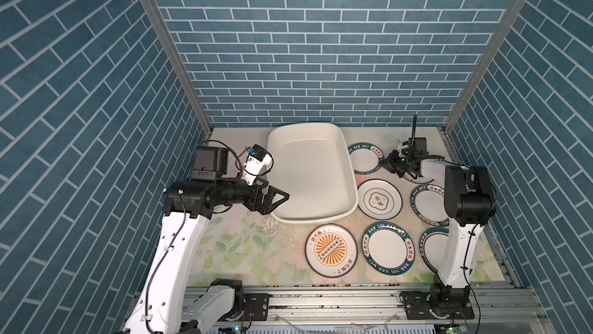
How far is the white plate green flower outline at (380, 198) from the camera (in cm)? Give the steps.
Edges: (380, 177), (380, 220)
True size ≈ 17.3 cm
Size in pixels = 220 − 177 = 43 px
Focal length ≈ 250 px
Distance from the camera = focal length × true size / size in pixels = 250 × 17.3 / 43 = 100.6 cm
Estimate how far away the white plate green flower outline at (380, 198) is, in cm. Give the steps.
Edges: (357, 198), (403, 198)
True size ≈ 17.8 cm
Size in pixels = 403 − 357 = 46 px
Distance from the camera = focal length × true size / size in pixels = 250 × 17.8 / 46 = 96.7 cm
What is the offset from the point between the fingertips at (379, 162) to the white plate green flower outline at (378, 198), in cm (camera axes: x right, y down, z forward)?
-2.4, 13.8, -8.3
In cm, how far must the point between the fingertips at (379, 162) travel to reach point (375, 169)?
4.1
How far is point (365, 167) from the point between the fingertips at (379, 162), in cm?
6.3
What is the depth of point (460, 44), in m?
0.949
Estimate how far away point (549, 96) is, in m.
0.721
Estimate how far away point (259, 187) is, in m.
0.573
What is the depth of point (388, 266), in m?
0.822
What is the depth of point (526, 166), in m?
0.797
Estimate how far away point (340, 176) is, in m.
1.053
